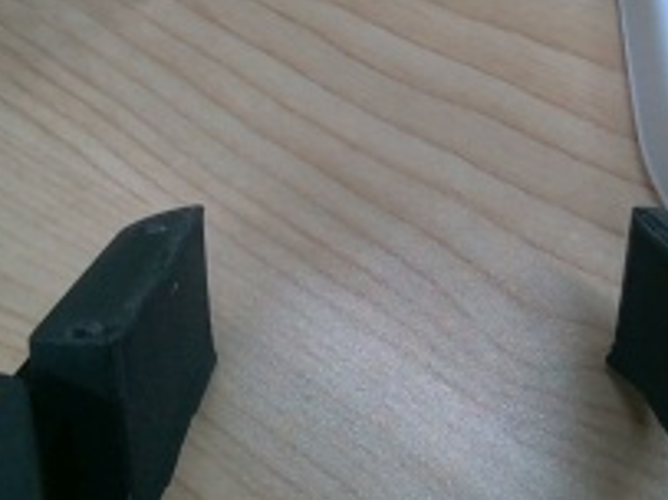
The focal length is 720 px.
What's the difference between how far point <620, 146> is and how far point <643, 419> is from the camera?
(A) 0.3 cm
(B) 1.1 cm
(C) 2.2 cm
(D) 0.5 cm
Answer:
C
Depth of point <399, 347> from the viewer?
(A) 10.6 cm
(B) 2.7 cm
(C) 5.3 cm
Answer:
A
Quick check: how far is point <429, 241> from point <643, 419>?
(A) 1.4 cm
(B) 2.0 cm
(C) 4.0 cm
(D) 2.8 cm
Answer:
C
